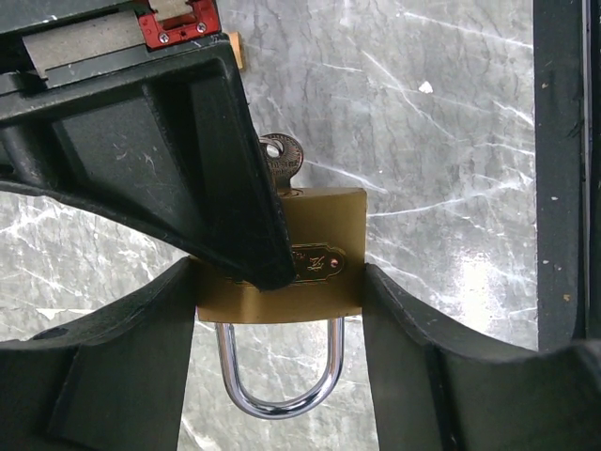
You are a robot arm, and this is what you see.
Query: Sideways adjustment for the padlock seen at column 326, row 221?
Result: right by 1.6 centimetres
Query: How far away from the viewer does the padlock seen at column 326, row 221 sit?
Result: 13.2 centimetres
